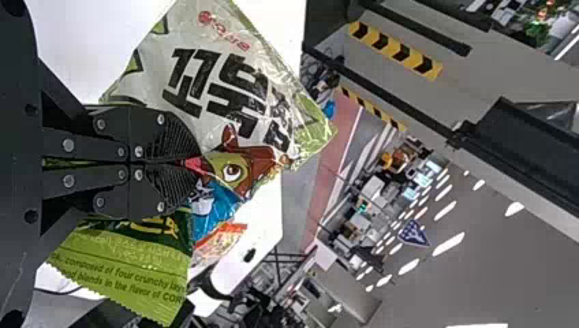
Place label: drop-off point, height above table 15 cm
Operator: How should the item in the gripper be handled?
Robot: Grip gently to avoid crushing it
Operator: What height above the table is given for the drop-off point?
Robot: The drop-off point is 15 cm above the table.
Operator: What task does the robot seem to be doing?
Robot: Picking up snack bags
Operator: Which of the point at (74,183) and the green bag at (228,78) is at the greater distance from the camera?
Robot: green bag at (228,78)
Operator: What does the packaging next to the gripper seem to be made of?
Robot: Shiny, flexible plastic film
